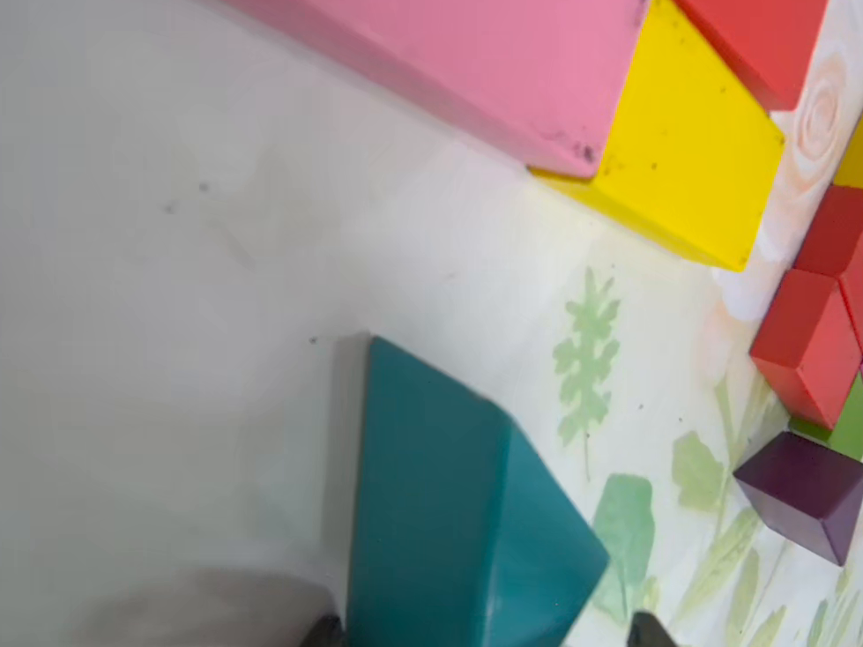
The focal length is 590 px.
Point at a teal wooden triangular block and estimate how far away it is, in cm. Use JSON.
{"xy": [459, 566], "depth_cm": 7.6}
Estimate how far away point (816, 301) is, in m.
0.18
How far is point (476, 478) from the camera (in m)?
0.07
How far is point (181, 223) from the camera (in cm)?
6.4
